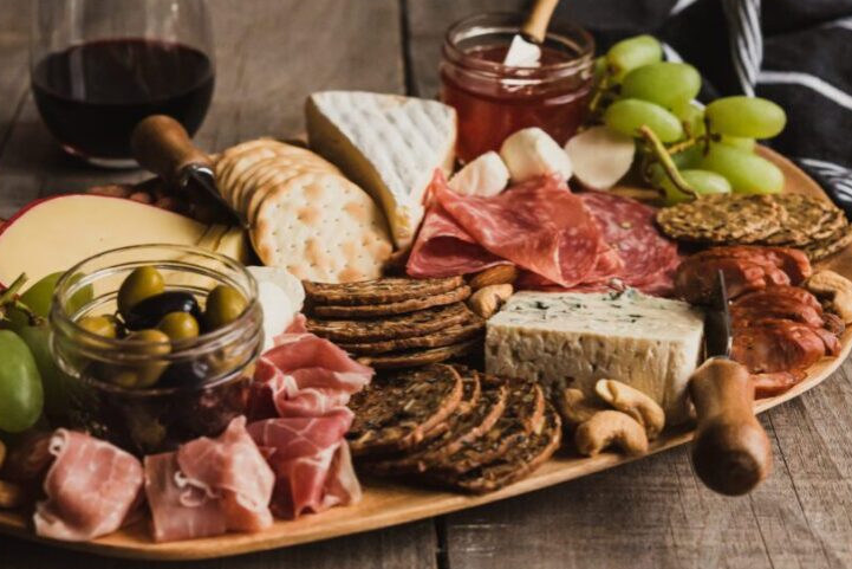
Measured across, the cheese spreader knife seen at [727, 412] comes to 1.9 cm.
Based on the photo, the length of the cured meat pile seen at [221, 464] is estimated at 12.9 cm.
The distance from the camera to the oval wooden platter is 77.1 cm.
